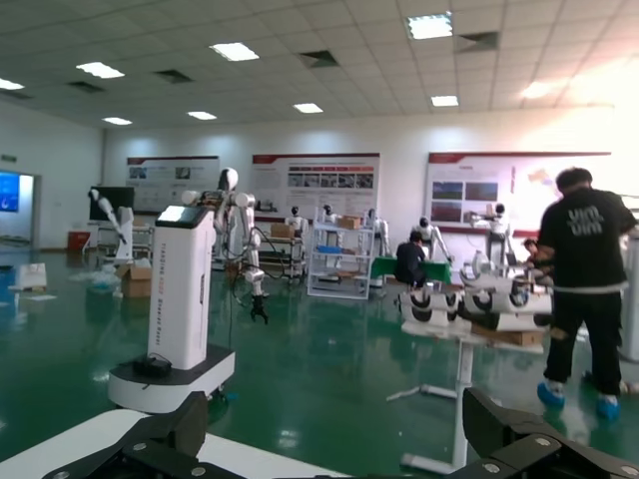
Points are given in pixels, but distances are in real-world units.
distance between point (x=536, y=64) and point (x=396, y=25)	1.89 m
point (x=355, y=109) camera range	6.50 m
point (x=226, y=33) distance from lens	4.40 m
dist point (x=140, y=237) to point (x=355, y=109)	4.51 m
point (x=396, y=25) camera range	4.05 m
